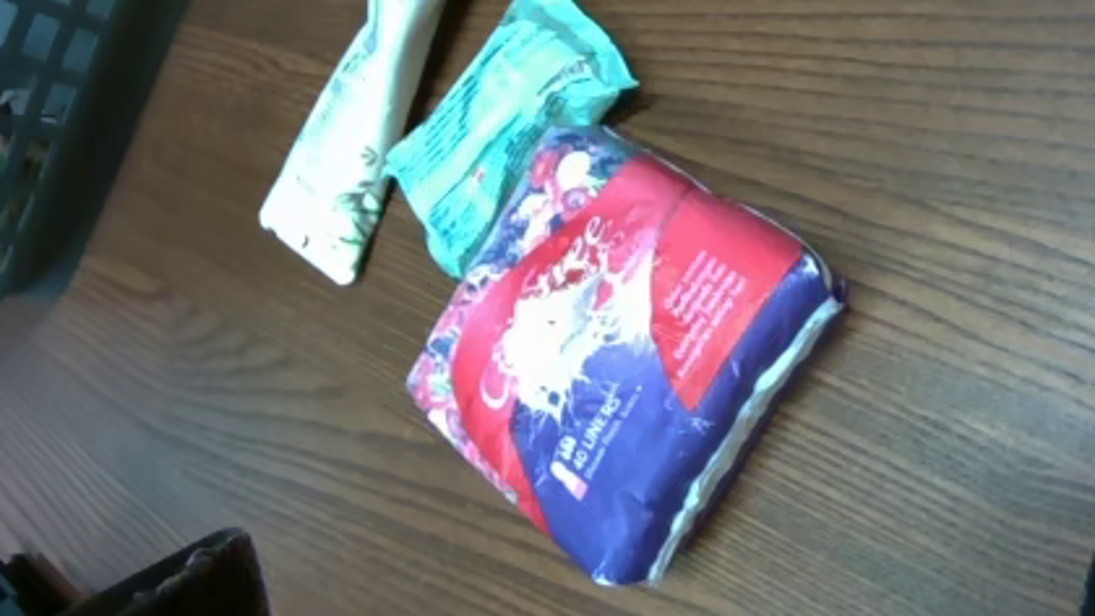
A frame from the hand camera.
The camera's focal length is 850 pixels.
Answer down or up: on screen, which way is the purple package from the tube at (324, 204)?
down
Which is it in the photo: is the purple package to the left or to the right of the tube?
right
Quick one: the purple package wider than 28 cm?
Nope.
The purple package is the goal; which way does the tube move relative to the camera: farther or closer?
closer
